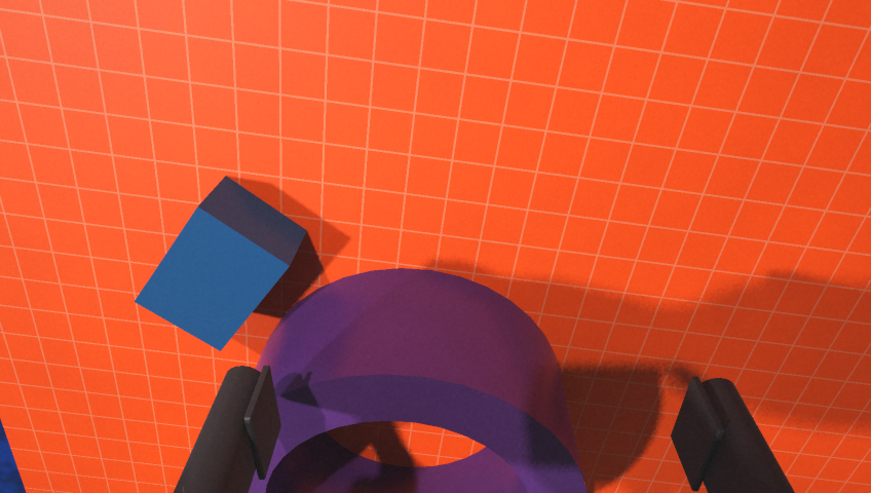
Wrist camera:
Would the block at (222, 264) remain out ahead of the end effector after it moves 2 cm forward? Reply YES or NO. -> YES
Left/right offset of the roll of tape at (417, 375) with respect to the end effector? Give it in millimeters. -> left 14
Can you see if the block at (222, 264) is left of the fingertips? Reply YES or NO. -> YES
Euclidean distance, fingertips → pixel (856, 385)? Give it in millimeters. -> 151
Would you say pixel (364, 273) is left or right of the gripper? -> left
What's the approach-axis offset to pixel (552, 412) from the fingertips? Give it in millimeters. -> 16
